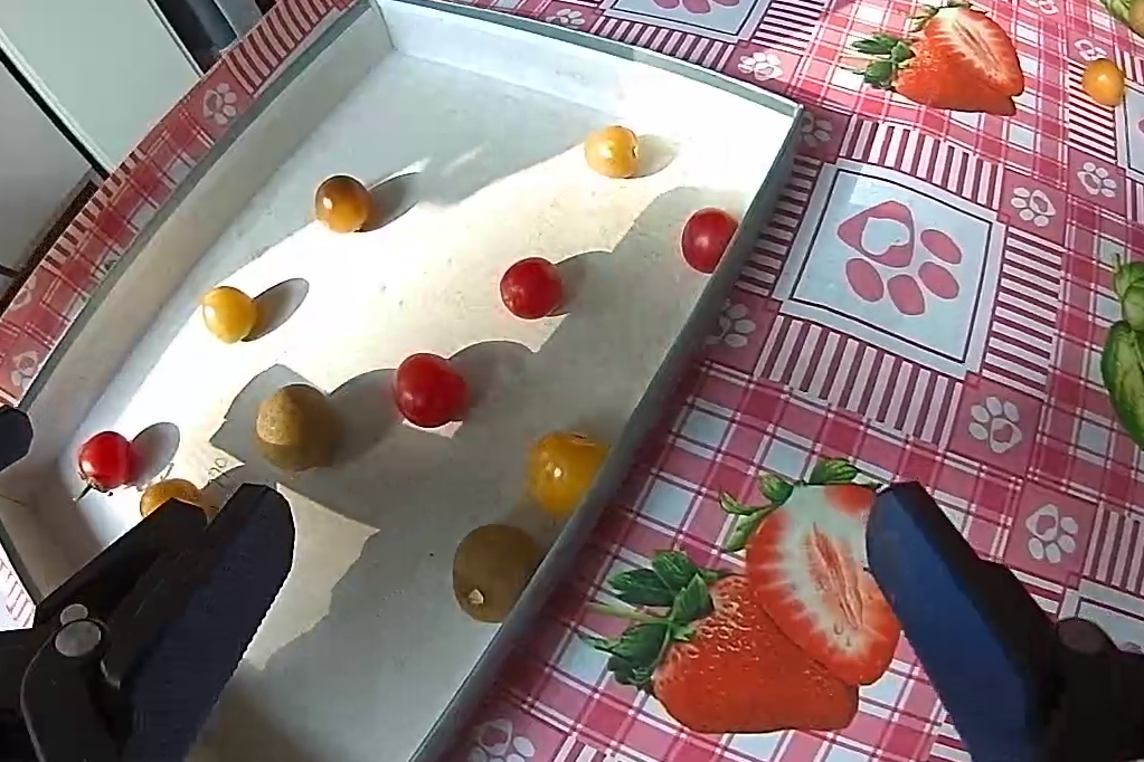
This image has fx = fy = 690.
Scrolling through this picture from its lower end, which of the red cherry tomato near 429,391 or the yellow fruit near 1100,78 do you come across first?
the red cherry tomato
Scanning the image right to left, which of the yellow fruit near 1100,78 or the red cherry tomato near 429,391 would the arm reach last?
the red cherry tomato
If motion from the yellow fruit near 1100,78's position to the red cherry tomato near 429,391's position continued one more equal step, would it end up to the right or left of the red cherry tomato near 429,391?
left
